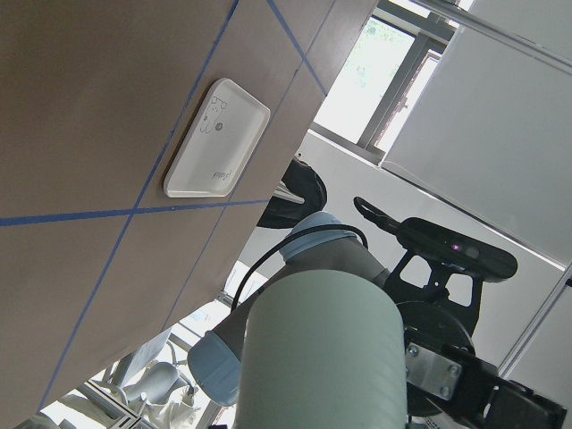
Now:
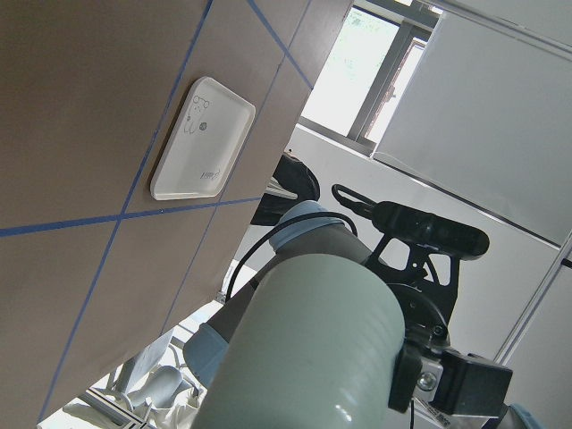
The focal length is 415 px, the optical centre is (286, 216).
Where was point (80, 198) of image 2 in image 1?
[96, 192]
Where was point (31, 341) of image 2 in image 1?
[38, 330]
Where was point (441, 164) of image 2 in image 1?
[450, 177]
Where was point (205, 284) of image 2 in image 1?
[208, 283]
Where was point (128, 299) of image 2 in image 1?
[133, 294]
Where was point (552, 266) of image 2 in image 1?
[556, 286]
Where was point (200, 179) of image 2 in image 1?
[212, 178]
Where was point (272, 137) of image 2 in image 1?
[284, 141]
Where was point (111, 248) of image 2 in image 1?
[121, 243]
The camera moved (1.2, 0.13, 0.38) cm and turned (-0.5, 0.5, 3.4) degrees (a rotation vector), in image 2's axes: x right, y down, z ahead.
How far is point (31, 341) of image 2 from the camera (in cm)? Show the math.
Match in image 1: (38, 330)
Lens distortion: small
With the camera's turn undone = (38, 330) rotated by (0.5, -0.5, -3.4) degrees = (41, 341)
Shift in x = 41 - 31 = 10 px
Pixels from centre = 41 - 286 = -245 px
Depth = (focal length * move right - pixels from centre * move ahead) / shift = (415 * 1.2 - (-245) * 0.38) / 10 = (498 - (-93.1)) / 10 = 591.1 / 10 = 59.1 cm
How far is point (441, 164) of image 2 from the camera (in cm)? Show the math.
Match in image 1: (450, 177)
Lens distortion: small
With the camera's turn undone = (450, 177) rotated by (0.5, -0.5, -3.4) degrees = (443, 164)
Shift in x = 443 - 441 = 2 px, too small to triangulate
Depth: about 253.3 cm
